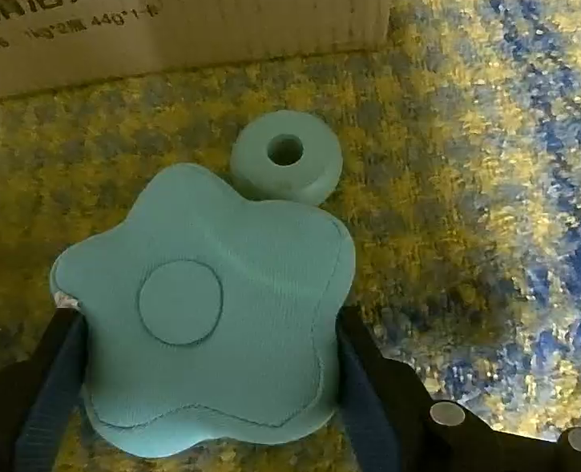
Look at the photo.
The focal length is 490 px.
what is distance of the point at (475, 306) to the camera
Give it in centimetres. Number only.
14.1
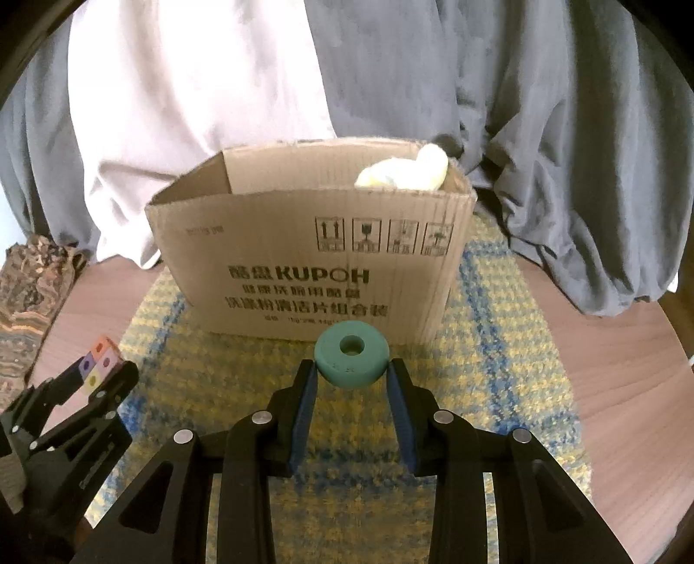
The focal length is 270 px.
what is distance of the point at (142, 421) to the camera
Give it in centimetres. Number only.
17.9
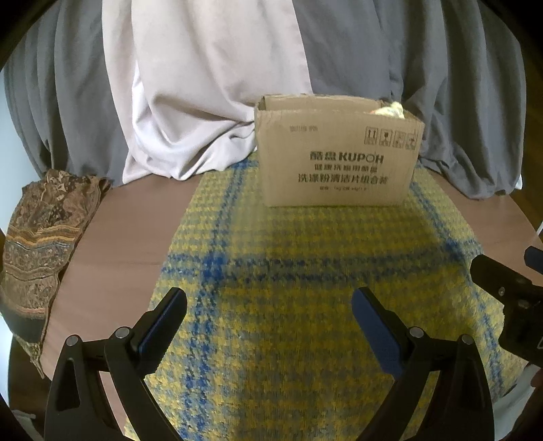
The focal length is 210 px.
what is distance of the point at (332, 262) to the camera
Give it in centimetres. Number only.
24.2
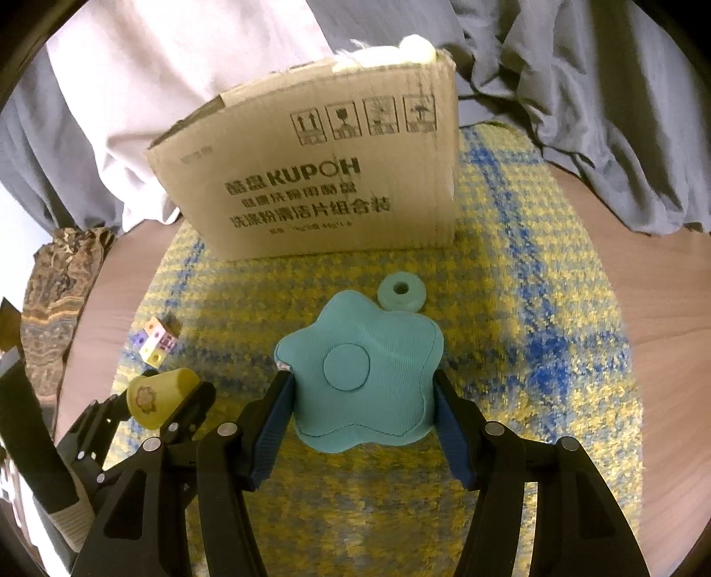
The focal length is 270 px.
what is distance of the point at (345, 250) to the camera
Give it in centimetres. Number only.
23.3
